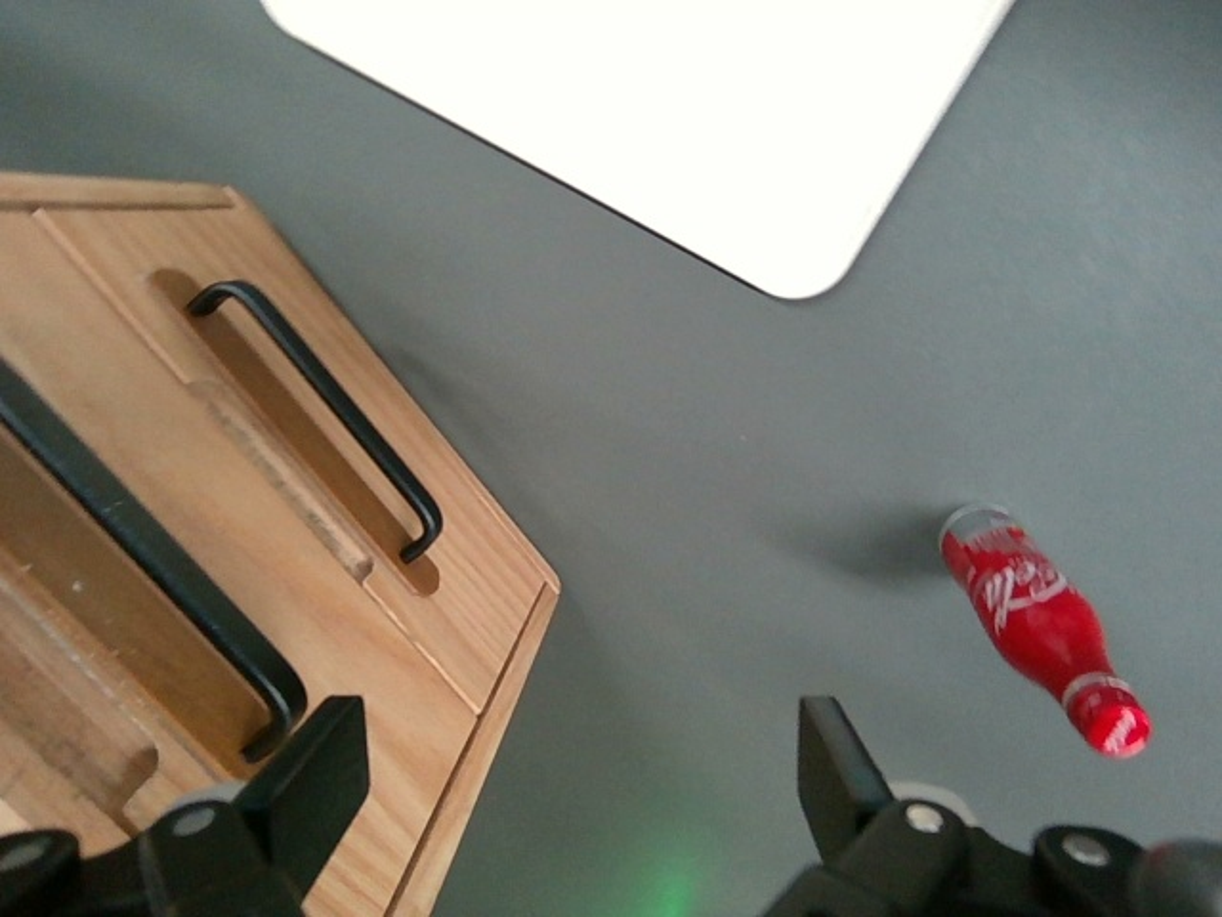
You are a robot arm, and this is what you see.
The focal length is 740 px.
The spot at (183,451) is 20 cm above the work surface.
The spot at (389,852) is 27 cm above the work surface.
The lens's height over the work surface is 47 cm.
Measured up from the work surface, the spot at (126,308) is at 17 cm.
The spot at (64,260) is 18 cm above the work surface.
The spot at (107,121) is 0 cm above the work surface.
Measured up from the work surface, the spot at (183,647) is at 28 cm.
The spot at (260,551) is 21 cm above the work surface.
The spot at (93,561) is 28 cm above the work surface.
